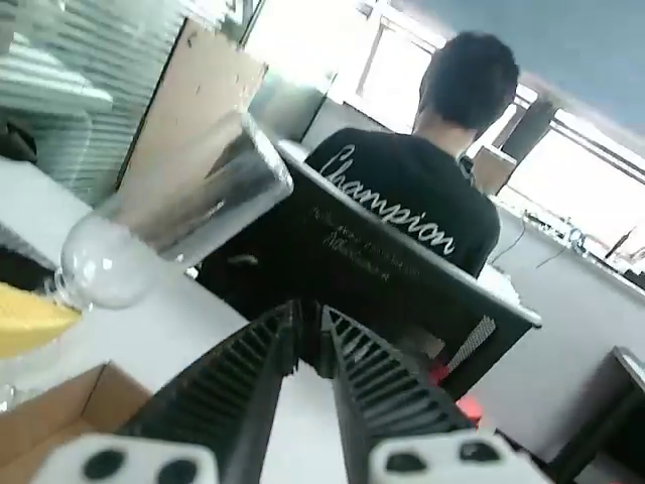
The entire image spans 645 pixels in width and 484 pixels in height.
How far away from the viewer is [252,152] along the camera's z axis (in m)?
0.18

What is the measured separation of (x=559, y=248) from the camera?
5.856 feet

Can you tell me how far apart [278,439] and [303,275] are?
260mm

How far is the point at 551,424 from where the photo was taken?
1.89 meters

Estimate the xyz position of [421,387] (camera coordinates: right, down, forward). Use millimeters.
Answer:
(19, 30, 94)

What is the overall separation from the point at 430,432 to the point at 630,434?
1.95 metres

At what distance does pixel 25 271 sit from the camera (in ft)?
0.60

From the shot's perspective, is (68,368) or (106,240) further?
(68,368)

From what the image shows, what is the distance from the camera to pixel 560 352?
1826mm

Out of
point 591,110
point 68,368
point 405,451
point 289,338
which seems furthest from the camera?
point 591,110

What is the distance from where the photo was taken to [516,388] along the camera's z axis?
1906mm

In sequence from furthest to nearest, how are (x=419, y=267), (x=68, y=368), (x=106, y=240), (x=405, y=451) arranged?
(x=419, y=267)
(x=68, y=368)
(x=106, y=240)
(x=405, y=451)

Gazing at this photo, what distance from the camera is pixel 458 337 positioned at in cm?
56.2

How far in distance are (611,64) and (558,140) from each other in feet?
1.15

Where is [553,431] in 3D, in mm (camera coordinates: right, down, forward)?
(921, 783, 1891)

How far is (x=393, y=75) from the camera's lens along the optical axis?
211.4 centimetres

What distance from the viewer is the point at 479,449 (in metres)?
0.08

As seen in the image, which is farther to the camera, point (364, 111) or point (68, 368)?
point (364, 111)

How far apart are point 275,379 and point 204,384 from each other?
0.02 metres

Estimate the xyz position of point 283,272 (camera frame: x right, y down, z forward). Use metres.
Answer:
(-0.066, 0.042, 0.627)

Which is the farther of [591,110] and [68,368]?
[591,110]

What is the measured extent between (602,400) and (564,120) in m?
1.14

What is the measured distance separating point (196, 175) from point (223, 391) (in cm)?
10.6
